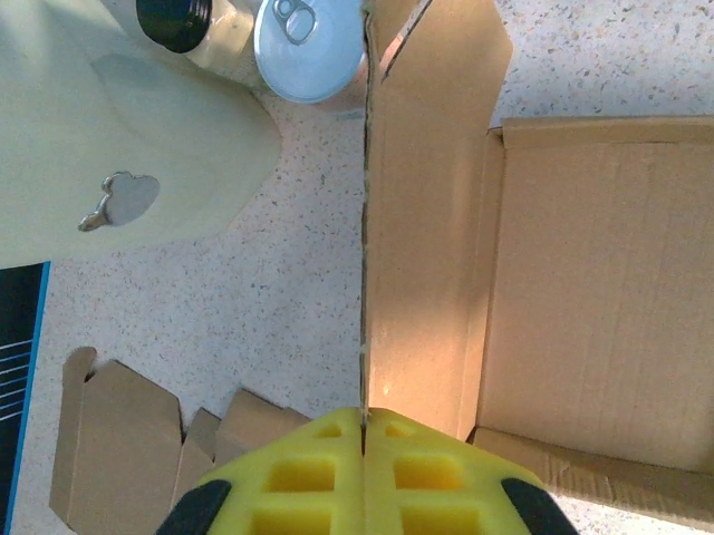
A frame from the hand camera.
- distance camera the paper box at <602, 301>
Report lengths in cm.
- Looks like 24.8 cm.
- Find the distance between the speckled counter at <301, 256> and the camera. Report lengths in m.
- 0.342 m.
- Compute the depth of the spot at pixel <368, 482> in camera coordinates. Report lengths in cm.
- Depth: 6.3 cm.
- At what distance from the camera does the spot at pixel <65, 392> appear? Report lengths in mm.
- Close to 485 mm.
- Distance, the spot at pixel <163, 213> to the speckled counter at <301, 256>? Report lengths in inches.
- Around 4.1 in, point to point.
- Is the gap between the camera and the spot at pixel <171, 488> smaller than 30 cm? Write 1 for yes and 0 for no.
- 0
